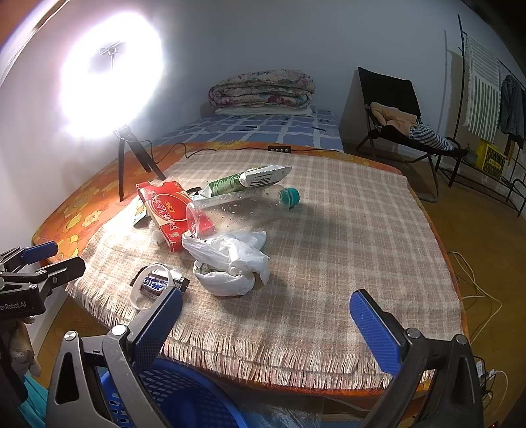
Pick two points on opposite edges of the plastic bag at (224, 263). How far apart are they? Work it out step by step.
Real size ≈ 8.5 cm
Edges: (194, 264), (268, 263)
Size in the image = √((268 − 194)² + (264 − 263)²) = 74 px
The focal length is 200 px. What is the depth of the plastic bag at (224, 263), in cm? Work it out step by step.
Distance = focal length × real size ÷ size in the image = 200 × 8.5 ÷ 74 = 23.0 cm
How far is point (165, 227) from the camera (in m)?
0.266
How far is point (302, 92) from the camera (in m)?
1.093
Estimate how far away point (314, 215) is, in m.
0.345
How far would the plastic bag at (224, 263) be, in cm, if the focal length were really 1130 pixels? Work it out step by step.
Distance = focal length × real size ÷ size in the image = 1130 × 8.5 ÷ 74 = 129.8 cm
